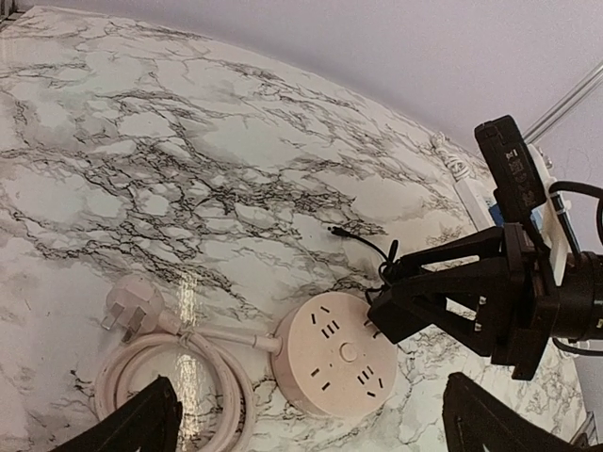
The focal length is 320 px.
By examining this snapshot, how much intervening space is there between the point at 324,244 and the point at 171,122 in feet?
0.662

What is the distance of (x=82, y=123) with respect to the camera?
240 millimetres

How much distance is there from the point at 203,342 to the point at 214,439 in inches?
2.62

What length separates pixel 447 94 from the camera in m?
0.606

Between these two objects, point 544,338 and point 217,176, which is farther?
point 217,176

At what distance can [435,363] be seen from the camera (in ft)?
0.987

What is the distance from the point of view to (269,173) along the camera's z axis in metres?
0.326

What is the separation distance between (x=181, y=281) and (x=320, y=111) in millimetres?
333

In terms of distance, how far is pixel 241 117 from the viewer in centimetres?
35.5

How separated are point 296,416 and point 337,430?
38mm

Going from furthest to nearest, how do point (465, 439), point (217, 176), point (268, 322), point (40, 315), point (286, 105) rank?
point (286, 105), point (217, 176), point (268, 322), point (40, 315), point (465, 439)

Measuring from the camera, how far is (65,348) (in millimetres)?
153

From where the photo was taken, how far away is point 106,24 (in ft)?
1.083

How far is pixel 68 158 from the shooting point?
0.217 metres

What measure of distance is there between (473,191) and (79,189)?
22.81 inches

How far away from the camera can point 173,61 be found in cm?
35.1

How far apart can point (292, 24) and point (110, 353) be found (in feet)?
1.709

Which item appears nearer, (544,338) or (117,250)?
(544,338)

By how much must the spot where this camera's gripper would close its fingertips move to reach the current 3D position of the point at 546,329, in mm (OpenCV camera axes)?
(123, -3, 35)

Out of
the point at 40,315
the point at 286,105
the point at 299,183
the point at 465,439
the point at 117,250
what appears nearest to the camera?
the point at 465,439

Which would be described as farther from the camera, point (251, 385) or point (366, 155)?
point (366, 155)

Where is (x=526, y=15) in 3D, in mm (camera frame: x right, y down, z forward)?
(440, -436, 432)

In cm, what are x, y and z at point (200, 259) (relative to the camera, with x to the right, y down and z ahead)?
(-8.4, 2.1, 23.9)

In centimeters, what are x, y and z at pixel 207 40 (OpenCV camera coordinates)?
(-15.5, -29.7, 41.7)

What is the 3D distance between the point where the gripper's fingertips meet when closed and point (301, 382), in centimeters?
11.3

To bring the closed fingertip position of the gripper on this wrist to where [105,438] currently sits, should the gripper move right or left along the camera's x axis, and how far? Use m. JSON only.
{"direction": "left", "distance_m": 0.050}

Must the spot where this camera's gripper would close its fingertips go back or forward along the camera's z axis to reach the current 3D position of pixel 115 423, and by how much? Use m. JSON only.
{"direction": "back", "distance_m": 0.031}
